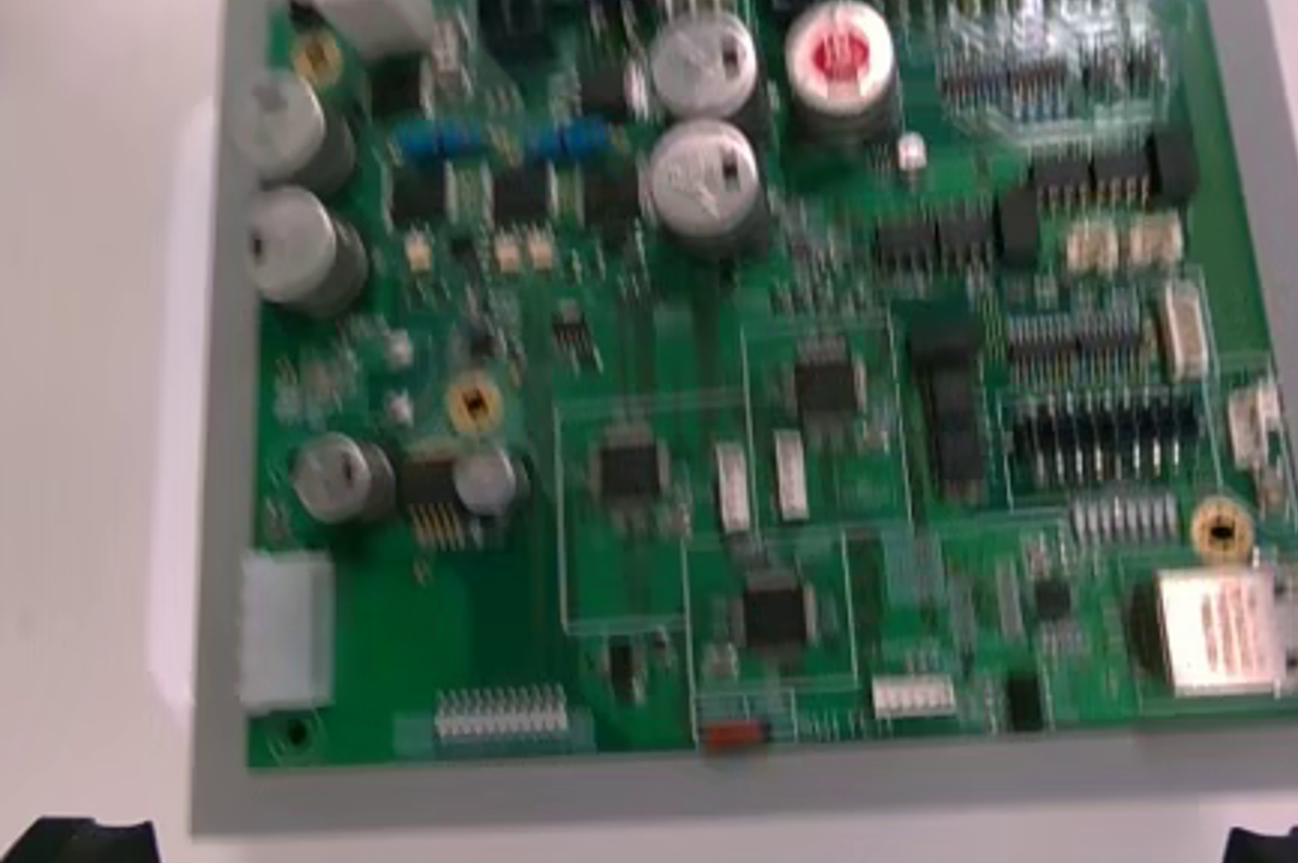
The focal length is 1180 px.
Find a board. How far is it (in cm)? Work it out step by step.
Position in the image: (1026, 391)
Edge pixels: (259, 380), (1264, 311)
Apparent size = sqrt((1264 - 259)^2 + (380 - 311)^2) = 1007 px
True size: about 17.3 cm
Depth = focal length * true size / apparent size = 1180 * 17.3 / 1007 = 20.3 cm
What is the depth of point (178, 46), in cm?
39.6
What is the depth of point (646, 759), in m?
0.188
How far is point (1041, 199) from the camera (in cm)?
19.8
